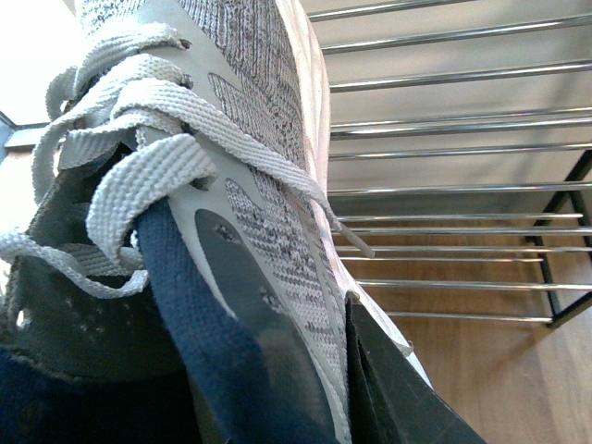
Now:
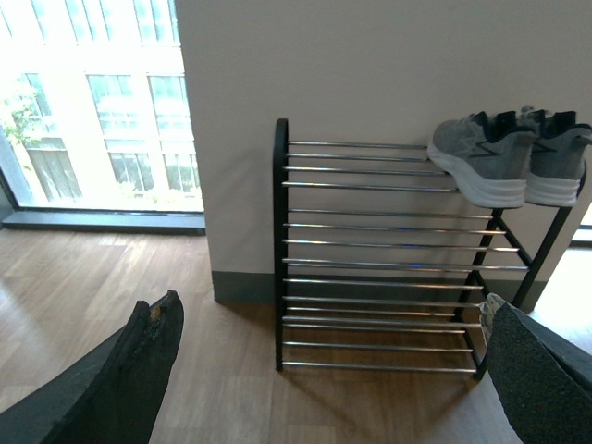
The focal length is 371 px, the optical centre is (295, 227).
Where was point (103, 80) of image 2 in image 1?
out of view
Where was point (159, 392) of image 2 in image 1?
on the gripper
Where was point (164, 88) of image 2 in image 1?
out of view
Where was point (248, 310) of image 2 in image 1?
hidden
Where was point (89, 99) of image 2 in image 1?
out of view
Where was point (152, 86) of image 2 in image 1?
out of view
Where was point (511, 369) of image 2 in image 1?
on the gripper
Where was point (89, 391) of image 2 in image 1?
on the gripper
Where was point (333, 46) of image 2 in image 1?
out of view
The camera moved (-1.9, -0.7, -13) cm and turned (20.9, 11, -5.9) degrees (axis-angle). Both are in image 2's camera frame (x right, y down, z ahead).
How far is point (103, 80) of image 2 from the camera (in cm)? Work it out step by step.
Same point in image 1: out of view, so can't triangulate
Depth ~ 105.6 cm
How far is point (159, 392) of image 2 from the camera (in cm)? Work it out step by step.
Same point in image 1: it moves with the camera, so can't triangulate
Depth ~ 8.7 cm
